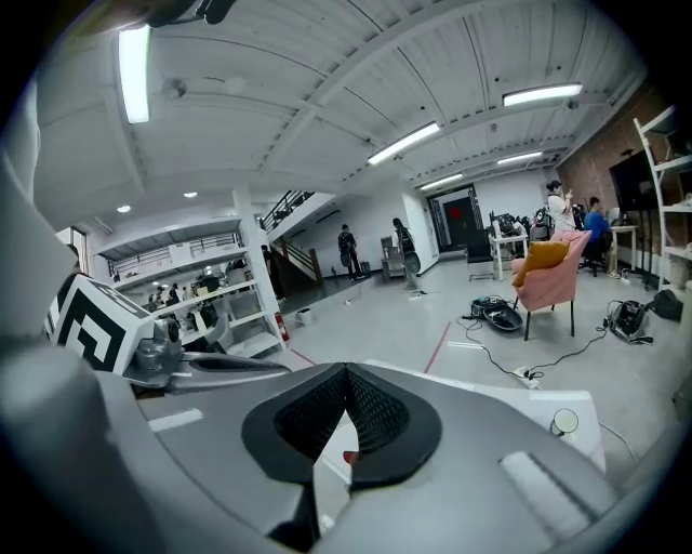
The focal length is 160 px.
Find the depth of pixel 388,299.
A) 1.45 m
B) 3.09 m
Answer: B
Estimate depth: pixel 241,284.
A) 1.74 m
B) 1.13 m
C) 0.48 m
D) 0.73 m
Answer: A
So how far away from us is pixel 228,342 in this picture?
A) 2.36 m
B) 0.30 m
C) 0.60 m
D) 1.19 m
Answer: D
Is pixel 417,333 located more distant from the camera compared to pixel 253,267?
A) No
B) Yes
Answer: A
Give me the range from the camera to pixel 311,187.
A) 9.28 m
B) 3.07 m
C) 1.77 m
D) 5.34 m
Answer: B
